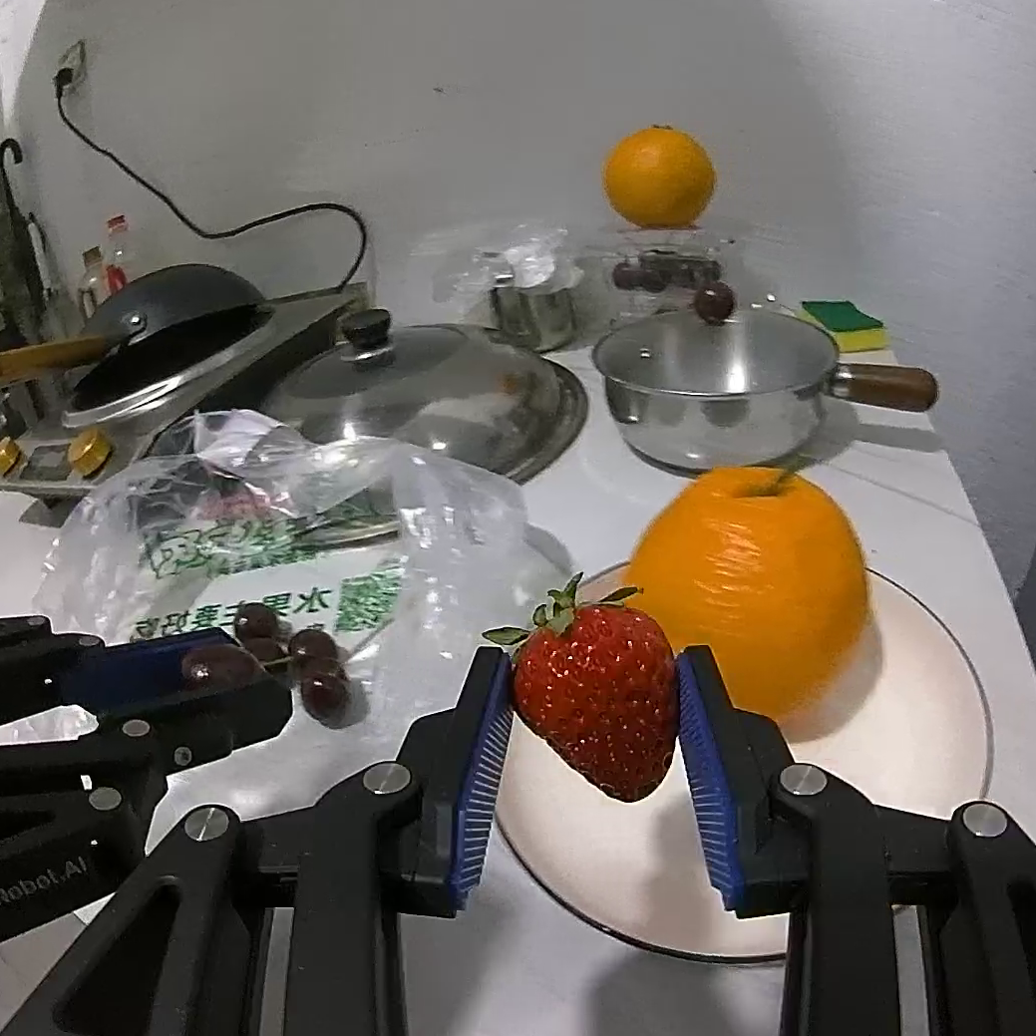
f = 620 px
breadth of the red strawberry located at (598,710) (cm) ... 3.0
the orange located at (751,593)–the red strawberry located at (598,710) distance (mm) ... 91
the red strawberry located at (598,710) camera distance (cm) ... 10.6
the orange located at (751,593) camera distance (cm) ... 18.3
